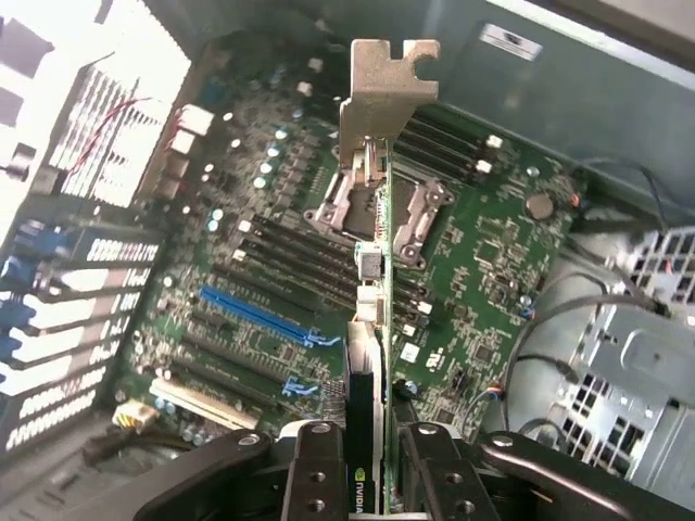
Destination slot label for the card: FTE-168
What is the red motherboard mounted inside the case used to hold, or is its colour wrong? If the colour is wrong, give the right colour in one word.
Green
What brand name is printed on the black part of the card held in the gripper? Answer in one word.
NVIDIA
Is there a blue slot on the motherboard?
Yes, there is a long blue slot on the motherboard.
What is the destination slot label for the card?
It is FTE-168.
Could you work out the distance between the motherboard at (x=262, y=249) and point (x=52, y=242)? (in m) A rough figure will do.
0.14
